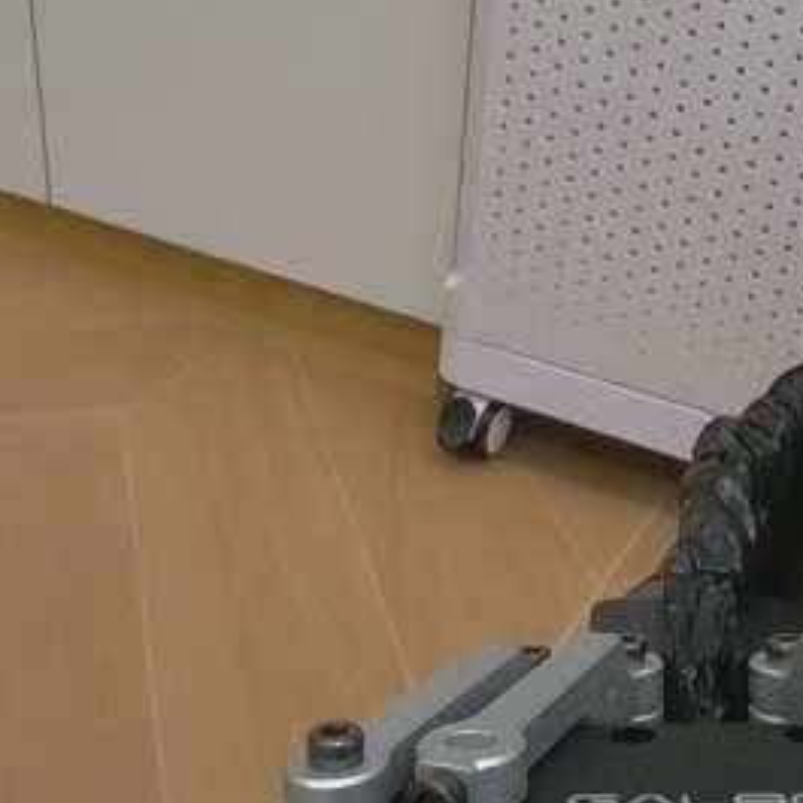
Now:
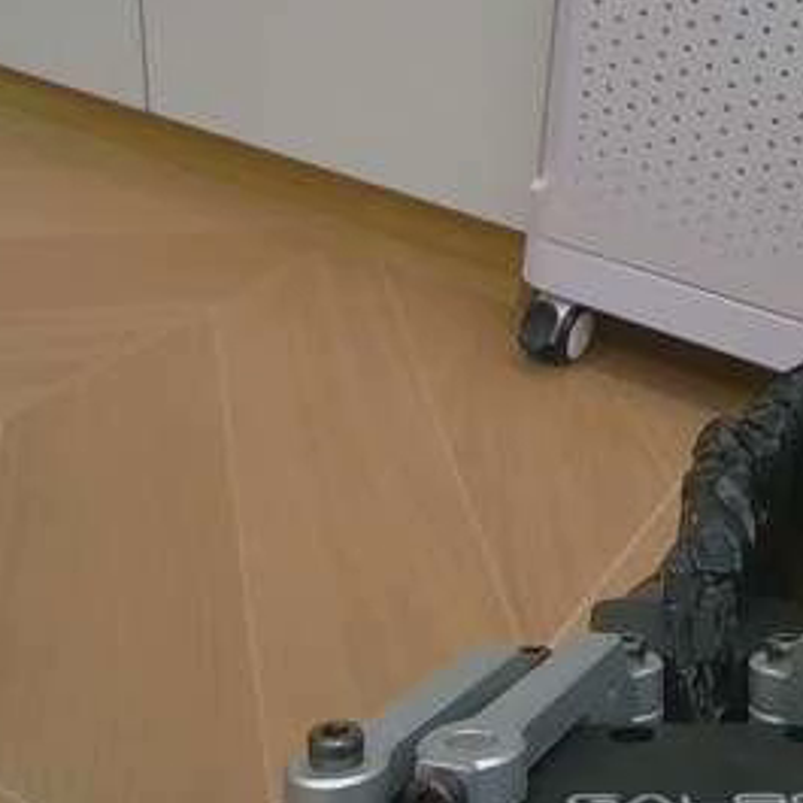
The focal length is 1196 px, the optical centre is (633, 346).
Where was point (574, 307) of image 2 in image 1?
[492, 403]
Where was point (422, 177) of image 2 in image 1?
[335, 271]
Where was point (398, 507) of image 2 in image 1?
[315, 624]
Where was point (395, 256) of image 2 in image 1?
[309, 348]
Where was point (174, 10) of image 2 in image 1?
[74, 104]
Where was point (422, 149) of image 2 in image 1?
[334, 244]
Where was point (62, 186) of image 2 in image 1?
out of view
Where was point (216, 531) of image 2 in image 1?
[124, 661]
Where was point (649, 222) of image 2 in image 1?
[566, 319]
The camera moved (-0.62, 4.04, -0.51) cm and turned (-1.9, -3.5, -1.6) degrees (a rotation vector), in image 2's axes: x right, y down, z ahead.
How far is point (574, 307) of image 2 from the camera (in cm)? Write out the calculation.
Same point in image 1: (492, 403)
Lens distortion: small
Without the rotation = (492, 403) rotated by (1.9, 3.5, 1.6) degrees = (565, 360)
Parallax in y = 360 − 307 = 53 px
Pixels from centre = 360 − 346 = 14 px
Depth = (focal length × move down − pixels from centre × move ahead) / parallax = (1196 × 4.04 − 14 × (-0.51)) / 53 = (4831.84 − (-7.14)) / 53 = 4838.98 / 53 = 91.3 cm
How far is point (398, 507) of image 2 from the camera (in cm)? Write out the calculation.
Same point in image 1: (315, 624)
Lens distortion: small
Without the rotation = (315, 624) rotated by (1.9, 3.5, 1.6) degrees = (387, 571)
Parallax in y = 571 − 507 = 64 px
Pixels from centre = 571 − 346 = 225 px
Depth = (focal length × move down − pixels from centre × move ahead) / parallax = (1196 × 4.04 − 225 × (-0.51)) / 64 = (4831.84 − (-114.75)) / 64 = 4946.59 / 64 = 77.3 cm
